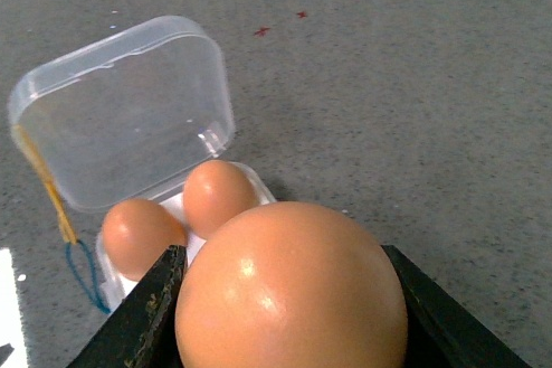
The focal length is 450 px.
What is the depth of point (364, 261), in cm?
7.6
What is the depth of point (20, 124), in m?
0.188
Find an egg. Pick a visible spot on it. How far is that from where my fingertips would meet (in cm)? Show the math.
Where the fingertips would meet: pixel (270, 261), depth ≈ 10.0 cm
Egg: pixel (291, 311), depth ≈ 6.9 cm
Forward = object depth − fingertip depth = 6.9 − 10.0 = -3.1 cm
Right of the fingertips ≈ 0.1 cm
Down from the fingertips ≈ 0.1 cm
Total distance = √(forward² + right² + down²) = √((-3.1)² + 0.1² + 0.1²) = 3.1 cm
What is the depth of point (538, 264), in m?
0.233
